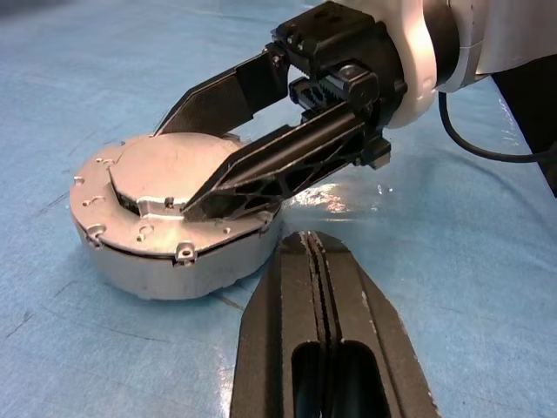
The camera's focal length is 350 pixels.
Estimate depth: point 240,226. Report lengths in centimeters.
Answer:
13.6 cm
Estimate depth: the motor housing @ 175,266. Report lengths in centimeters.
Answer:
12.9 cm
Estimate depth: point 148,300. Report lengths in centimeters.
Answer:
15.4 cm
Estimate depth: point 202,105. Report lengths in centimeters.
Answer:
17.0 cm
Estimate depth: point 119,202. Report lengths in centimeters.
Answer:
14.0 cm
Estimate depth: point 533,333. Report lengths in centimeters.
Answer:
15.2 cm
